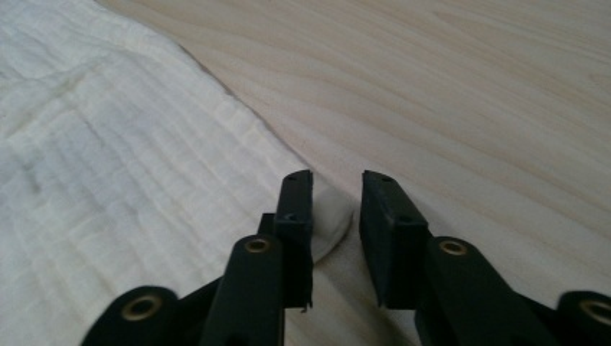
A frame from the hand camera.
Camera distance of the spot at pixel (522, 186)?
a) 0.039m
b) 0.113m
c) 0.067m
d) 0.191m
b

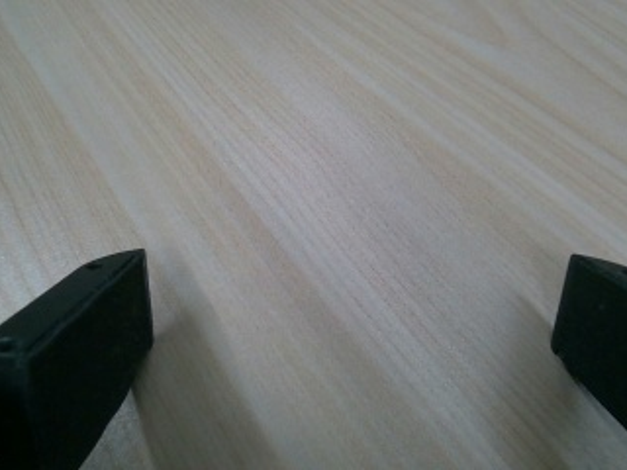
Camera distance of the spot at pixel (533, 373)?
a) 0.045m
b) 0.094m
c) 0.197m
b

